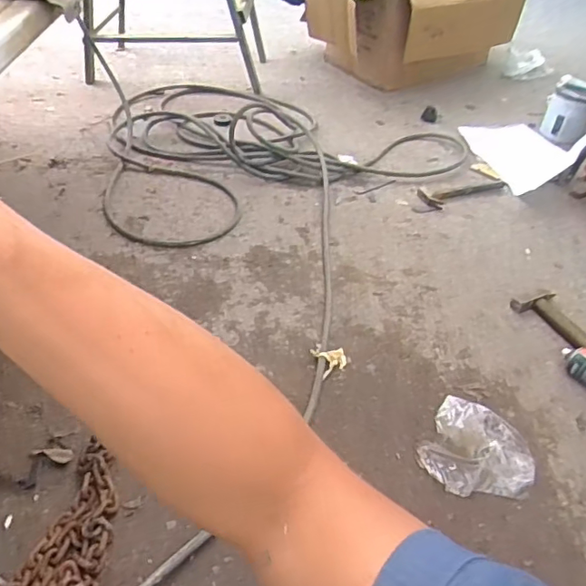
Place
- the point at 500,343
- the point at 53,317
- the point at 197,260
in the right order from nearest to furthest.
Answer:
the point at 53,317, the point at 500,343, the point at 197,260

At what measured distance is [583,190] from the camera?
66.38 inches

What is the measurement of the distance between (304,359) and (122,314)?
1034mm

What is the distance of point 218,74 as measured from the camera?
234.8 cm

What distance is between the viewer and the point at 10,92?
7.099ft

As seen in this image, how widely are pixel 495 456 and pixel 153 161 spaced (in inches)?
53.72

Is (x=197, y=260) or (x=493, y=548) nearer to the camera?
(x=493, y=548)

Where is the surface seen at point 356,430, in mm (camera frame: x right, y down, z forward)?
(132, 284, 1159)

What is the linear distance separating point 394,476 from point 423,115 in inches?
56.40

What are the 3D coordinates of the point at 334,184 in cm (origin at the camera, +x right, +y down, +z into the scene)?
(13.0, -34.0, 176.1)

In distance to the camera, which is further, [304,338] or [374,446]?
[304,338]

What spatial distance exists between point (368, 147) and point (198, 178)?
0.594 m

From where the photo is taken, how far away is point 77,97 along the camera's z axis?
2.162 meters

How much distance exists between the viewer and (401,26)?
202.5 centimetres

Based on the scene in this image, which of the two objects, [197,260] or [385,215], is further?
[385,215]

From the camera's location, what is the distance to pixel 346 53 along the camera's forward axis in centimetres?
218.6

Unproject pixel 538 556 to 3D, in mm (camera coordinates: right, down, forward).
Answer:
(438, 470, 1001)

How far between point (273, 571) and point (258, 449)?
0.181 ft

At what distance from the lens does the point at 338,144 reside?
195.6cm

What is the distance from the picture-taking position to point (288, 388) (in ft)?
3.985

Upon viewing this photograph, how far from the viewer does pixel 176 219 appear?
1.623 metres

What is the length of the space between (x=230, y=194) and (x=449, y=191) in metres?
0.674

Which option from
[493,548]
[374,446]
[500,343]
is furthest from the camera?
[500,343]
